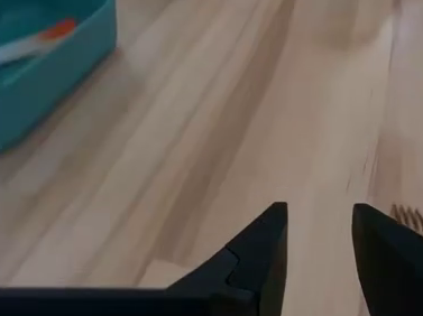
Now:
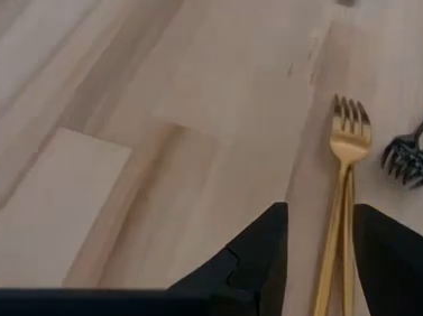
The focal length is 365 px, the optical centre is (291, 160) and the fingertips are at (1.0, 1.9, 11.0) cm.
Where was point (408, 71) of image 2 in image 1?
out of view
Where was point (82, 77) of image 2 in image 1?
[168, 208]
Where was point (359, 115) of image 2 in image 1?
[419, 223]
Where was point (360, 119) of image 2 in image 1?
[420, 226]
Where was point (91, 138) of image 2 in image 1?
[176, 266]
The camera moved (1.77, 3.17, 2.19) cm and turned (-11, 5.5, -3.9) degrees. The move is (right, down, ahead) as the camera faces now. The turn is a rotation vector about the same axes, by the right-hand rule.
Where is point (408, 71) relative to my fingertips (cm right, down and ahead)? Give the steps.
Same point in image 1: out of view, so can't triangulate
Depth by eye ≈ 29.1 cm
Right of the camera = (x - centre x) × depth / focal length = (408 - 291) × 29.1 / 365 = 9.3 cm
Down from the camera = (y - centre y) × depth / focal length = (71 - 160) × 29.1 / 365 = -7.1 cm
From the fingertips = (right, down, depth) - fingertips = (9.3, -7.1, 29.1) - (1.0, 1.9, 11.0) = (8.3, -9.0, 18.1) cm
Between the fingers? no
